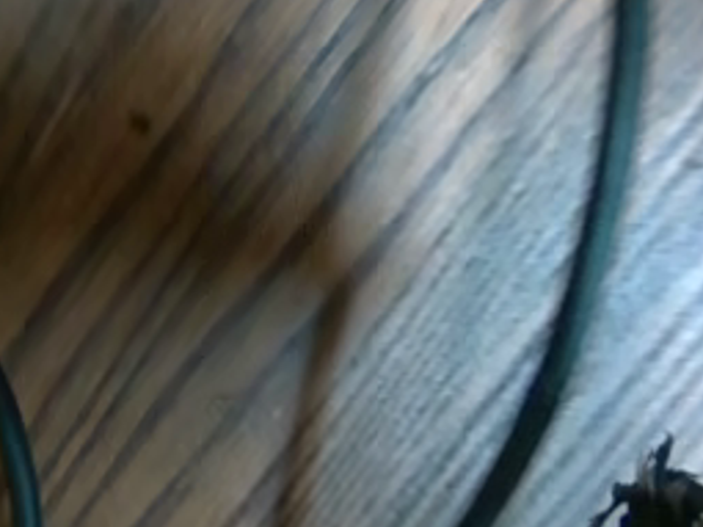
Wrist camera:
Input: Give me the range from the camera to the spot at pixel x=130, y=131.
(A) 45 cm
(B) 11 cm
(C) 90 cm
(D) 22 cm
Output: B
Input: Which one is less deep in the scene, the spot at pixel x=679, y=293 or the spot at pixel x=384, y=108?
(A) the spot at pixel x=679, y=293
(B) the spot at pixel x=384, y=108
Output: B
Input: Given 30 cm, is the spot at pixel x=194, y=384 nearer the camera than that?
(A) No
(B) Yes
Output: B
Input: I want to know how far the spot at pixel x=497, y=260 is from the camera.
(A) 13 cm
(B) 6 cm
(C) 28 cm
(D) 3 cm
Output: A
Input: The spot at pixel x=194, y=384 is how far from the spot at pixel x=130, y=131?
Output: 4 cm
Input: The spot at pixel x=497, y=260 is how far from the spot at pixel x=572, y=31?
(A) 6 cm
(B) 3 cm
Output: B
